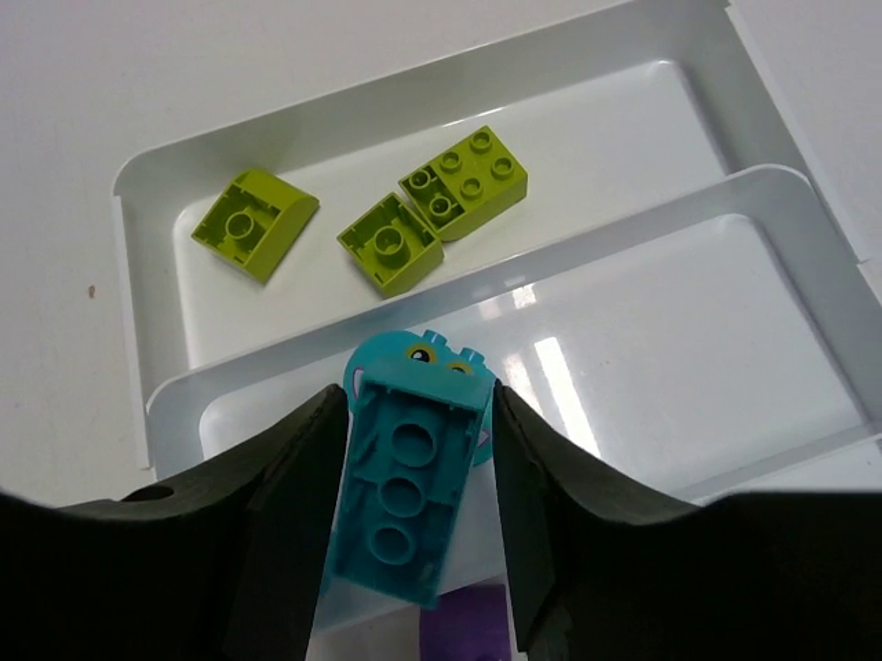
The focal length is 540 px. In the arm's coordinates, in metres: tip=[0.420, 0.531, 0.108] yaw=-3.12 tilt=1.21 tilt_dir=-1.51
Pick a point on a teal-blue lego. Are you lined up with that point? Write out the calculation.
Teal-blue lego: at (418, 412)
Going straight down, the gripper lands at: (424, 407)
Offset right in the image ≈ -0.002 m
Offset up in the image ≈ -0.001 m
Image right, in the arm's axes = (cos(yaw), sin(yaw)) = (cos(-3.12), sin(-3.12)) = (-1.000, -0.022)
Image up, in the arm's axes = (-sin(yaw), cos(yaw)) = (0.022, -1.000)
Move = offset right × image right + offset up × image up = -0.002 × (-1.000, -0.022) + (-0.001) × (0.022, -1.000) = (0.002, 0.001) m
Target = tip + move = (0.420, 0.531) + (0.002, 0.001) = (0.422, 0.532) m
Length of the move = √(0.002² + 0.001²) = 0.002 m
Lined up (within 0.02 m)? 0.002 < 0.02, so yes
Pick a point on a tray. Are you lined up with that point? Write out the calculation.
Tray: at (696, 336)
Going straight down, the gripper lands at: (424, 407)
Offset right in the image ≈ 0.104 m
Offset up in the image ≈ 0.040 m
Image right, in the arm's axes = (cos(yaw), sin(yaw)) = (cos(-3.12), sin(-3.12)) = (-1.000, -0.022)
Image up, in the arm's axes = (-sin(yaw), cos(yaw)) = (0.022, -1.000)
Move = offset right × image right + offset up × image up = 0.104 × (-1.000, -0.022) + 0.040 × (0.022, -1.000) = (-0.103, -0.042) m
Target = tip + move = (0.420, 0.531) + (-0.103, -0.042) = (0.317, 0.489) m
Length of the move = √((-0.103)² + (-0.042)²) = 0.111 m
Lined up (within 0.02 m)? 0.111 ≥ 0.02, so no
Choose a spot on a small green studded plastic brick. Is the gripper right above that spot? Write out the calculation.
Small green studded plastic brick: at (252, 226)
Going straight down, the gripper lands at: (424, 407)
Offset right in the image ≈ -0.082 m
Offset up in the image ≈ 0.088 m
Image right, in the arm's axes = (cos(yaw), sin(yaw)) = (cos(-3.12), sin(-3.12)) = (-1.000, -0.022)
Image up, in the arm's axes = (-sin(yaw), cos(yaw)) = (0.022, -1.000)
Move = offset right × image right + offset up × image up = -0.082 × (-1.000, -0.022) + 0.088 × (0.022, -1.000) = (0.084, -0.086) m
Target = tip + move = (0.420, 0.531) + (0.084, -0.086) = (0.504, 0.445) m
Length of the move = √(0.084² + (-0.086)²) = 0.120 m
Lined up (within 0.02 m)? 0.120 ≥ 0.02, so no
